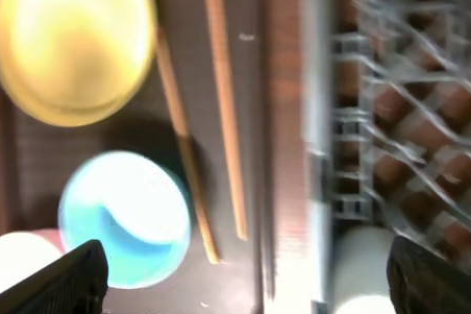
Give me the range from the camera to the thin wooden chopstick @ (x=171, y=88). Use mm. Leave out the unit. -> 329
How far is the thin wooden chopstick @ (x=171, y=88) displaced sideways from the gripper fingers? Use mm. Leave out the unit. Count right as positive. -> -69
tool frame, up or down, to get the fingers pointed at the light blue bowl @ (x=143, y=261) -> down
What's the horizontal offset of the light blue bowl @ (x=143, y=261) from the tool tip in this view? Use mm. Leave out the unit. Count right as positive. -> -99
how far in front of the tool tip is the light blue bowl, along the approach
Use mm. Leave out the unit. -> 186
